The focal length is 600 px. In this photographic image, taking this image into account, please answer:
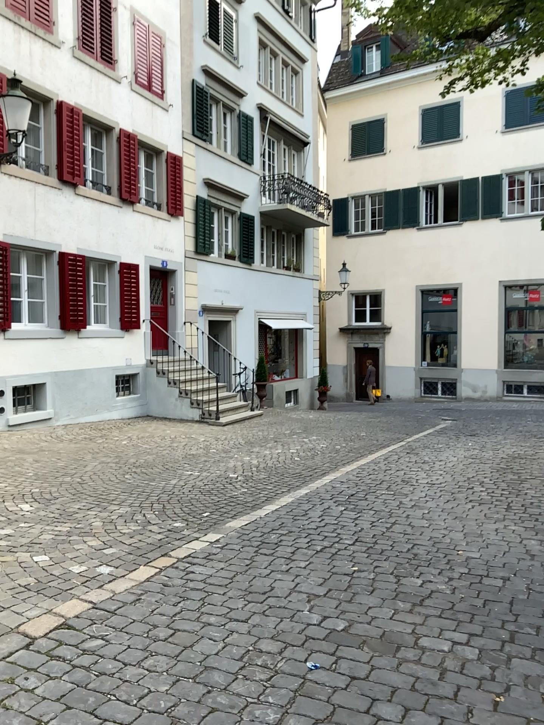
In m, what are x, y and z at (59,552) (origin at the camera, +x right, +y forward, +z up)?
(-1.43, 4.03, -1.28)

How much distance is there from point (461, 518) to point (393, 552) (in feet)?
3.48

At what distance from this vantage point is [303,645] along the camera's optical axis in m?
2.84

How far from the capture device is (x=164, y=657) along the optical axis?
2740mm

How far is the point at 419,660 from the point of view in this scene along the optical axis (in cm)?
272

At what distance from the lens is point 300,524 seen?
15.8ft

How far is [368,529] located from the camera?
15.3 feet

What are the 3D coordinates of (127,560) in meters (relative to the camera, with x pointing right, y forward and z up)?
(-0.95, 3.93, -1.31)

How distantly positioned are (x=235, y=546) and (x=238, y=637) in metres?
1.34

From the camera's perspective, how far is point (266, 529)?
15.3 feet

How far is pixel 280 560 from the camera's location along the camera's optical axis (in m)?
3.98

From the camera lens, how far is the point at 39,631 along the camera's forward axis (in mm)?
2951

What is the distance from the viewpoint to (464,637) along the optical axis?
9.61 ft

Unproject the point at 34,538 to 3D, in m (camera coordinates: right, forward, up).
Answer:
(-1.70, 4.28, -1.26)
